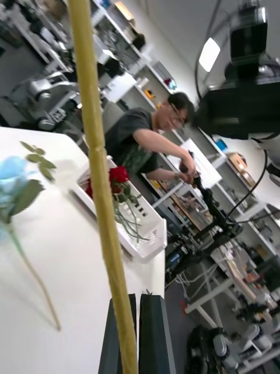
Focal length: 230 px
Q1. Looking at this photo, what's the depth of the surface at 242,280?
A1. 268 centimeters

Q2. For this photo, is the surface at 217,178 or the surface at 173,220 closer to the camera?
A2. the surface at 217,178

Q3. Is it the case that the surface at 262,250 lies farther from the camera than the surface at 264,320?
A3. yes

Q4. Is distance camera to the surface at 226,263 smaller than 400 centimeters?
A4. yes

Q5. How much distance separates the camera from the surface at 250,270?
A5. 322 centimeters

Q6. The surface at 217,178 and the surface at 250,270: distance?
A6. 140 centimeters

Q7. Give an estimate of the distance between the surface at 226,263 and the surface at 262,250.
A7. 286 centimeters

